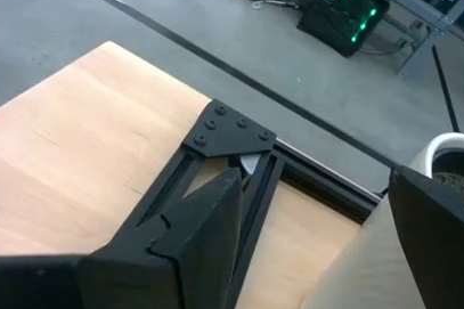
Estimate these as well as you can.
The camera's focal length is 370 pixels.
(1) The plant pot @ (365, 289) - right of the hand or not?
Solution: Yes.
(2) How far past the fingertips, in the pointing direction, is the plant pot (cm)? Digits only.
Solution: 3.7
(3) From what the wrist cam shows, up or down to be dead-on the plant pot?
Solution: down
